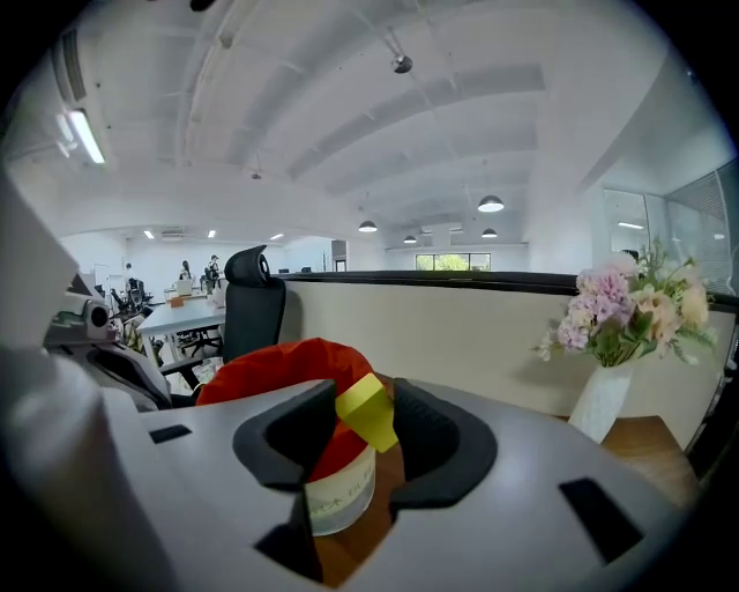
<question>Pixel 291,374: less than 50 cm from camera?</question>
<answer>Yes.</answer>
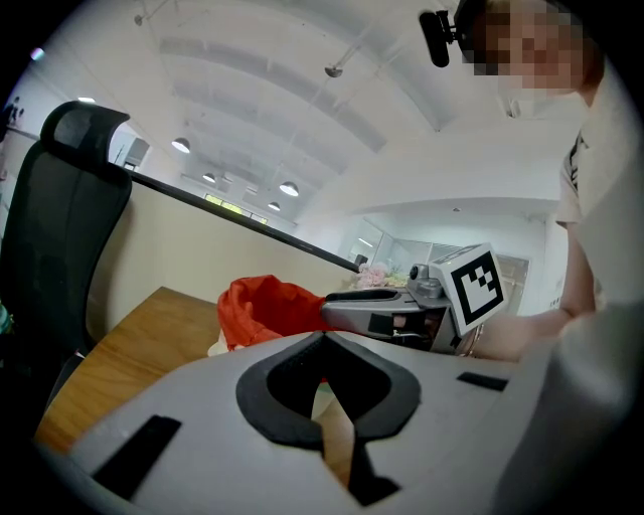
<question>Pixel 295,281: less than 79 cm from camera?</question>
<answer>Yes.</answer>
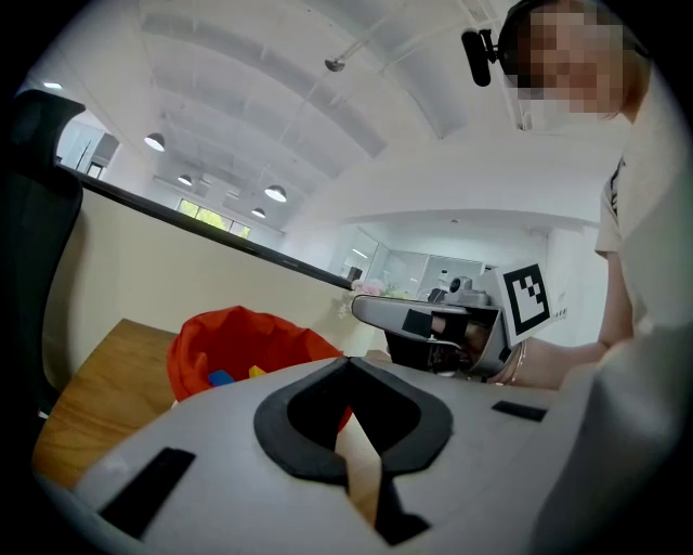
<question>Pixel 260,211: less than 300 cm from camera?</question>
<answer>No.</answer>
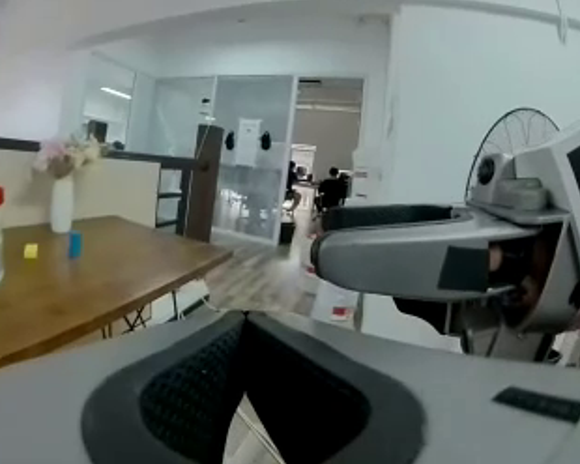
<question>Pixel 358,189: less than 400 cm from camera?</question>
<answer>Yes.</answer>
